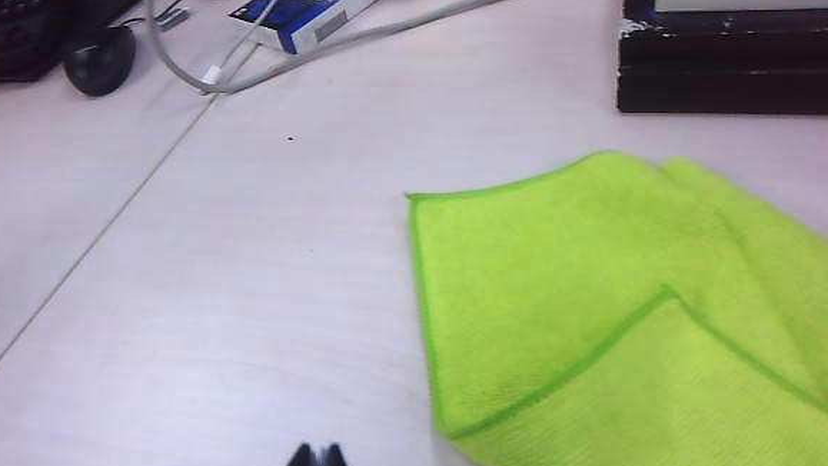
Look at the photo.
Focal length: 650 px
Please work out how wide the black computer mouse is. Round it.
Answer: 3 inches
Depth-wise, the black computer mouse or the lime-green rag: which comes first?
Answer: the lime-green rag
